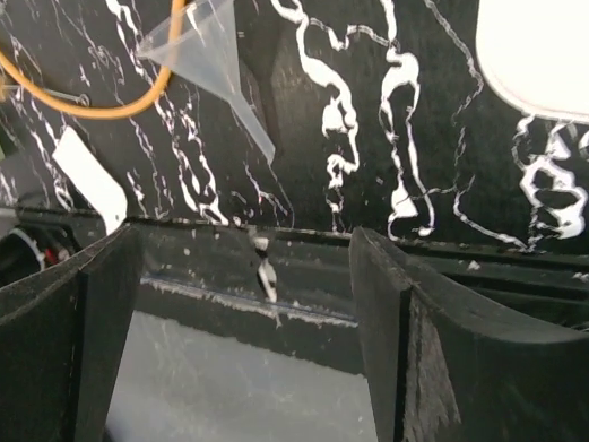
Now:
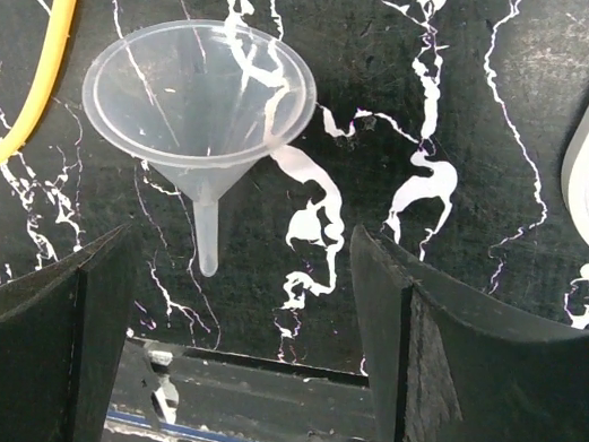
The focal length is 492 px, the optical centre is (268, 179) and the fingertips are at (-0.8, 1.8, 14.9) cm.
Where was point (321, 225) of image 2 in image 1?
[342, 115]
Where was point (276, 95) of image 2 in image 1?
[301, 25]
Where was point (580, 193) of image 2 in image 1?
[486, 66]
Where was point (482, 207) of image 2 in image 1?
[438, 85]
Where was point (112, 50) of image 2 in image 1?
[196, 4]
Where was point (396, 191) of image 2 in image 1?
[382, 82]
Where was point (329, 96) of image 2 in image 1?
[330, 20]
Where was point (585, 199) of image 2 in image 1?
[491, 70]
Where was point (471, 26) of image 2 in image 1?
out of view
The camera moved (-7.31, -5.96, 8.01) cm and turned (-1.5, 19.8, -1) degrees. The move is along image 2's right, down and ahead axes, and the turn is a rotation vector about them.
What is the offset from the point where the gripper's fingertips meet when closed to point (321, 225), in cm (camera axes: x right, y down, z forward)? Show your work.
In image 1: (342, 115)
Lens distortion: small
Without the rotation = (342, 115) rotated by (1.5, -19.8, 1) degrees = (171, 101)
Disparity in x = 171 - 321 = -150 px
Pixels from centre = 171 - 268 = -97 px
Depth = (focal length * move right - pixels from centre * move ahead) / disparity = (492 * (-7.31) - (-97) * 8.01) / (-150) = (-3596.52 - (-776.97)) / (-150) = -2819.55 / (-150) = 18.8 cm
Right of the camera = (x - centre x) * depth / focal length = (321 - 268) * 18.8 / 492 = 2.0 cm
Down from the camera = (y - centre y) * depth / focal length = (225 - 179) * 18.8 / 492 = 1.8 cm
Offset = (right, down, depth) - fingertips = (2.0, 1.8, 18.8) - (-0.8, 1.8, 14.9) = (2.8, 0.0, 3.9) cm
Between the fingers? no
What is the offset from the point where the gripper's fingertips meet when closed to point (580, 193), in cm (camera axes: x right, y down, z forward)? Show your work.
In image 1: (486, 66)
Lens distortion: small
Without the rotation = (486, 66) rotated by (1.5, -19.8, 1) degrees = (306, 65)
Disparity in x = 306 - 580 = -274 px
Pixels from centre = 306 - 268 = 38 px
Depth = (focal length * move right - pixels from centre * move ahead) / disparity = (492 * (-7.31) - 38 * 8.01) / (-274) = (-3596.52 - 304.38) / (-274) = -3900.9 / (-274) = 14.2 cm
Right of the camera = (x - centre x) * depth / focal length = (580 - 268) * 14.2 / 492 = 9.0 cm
Down from the camera = (y - centre y) * depth / focal length = (193 - 179) * 14.2 / 492 = 0.4 cm
Offset = (right, down, depth) - fingertips = (9.0, 0.4, 14.2) - (-0.8, 1.8, 14.9) = (9.8, -1.4, -0.7) cm
Between the fingers? no
